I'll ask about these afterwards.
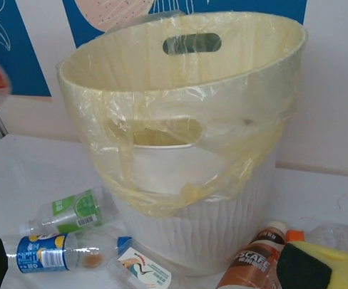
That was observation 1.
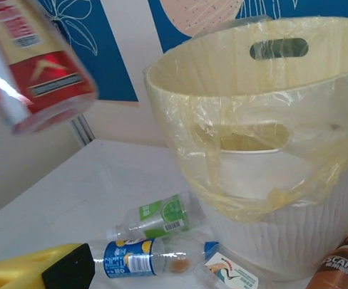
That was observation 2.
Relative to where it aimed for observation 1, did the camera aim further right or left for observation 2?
left
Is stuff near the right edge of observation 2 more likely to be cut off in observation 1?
no
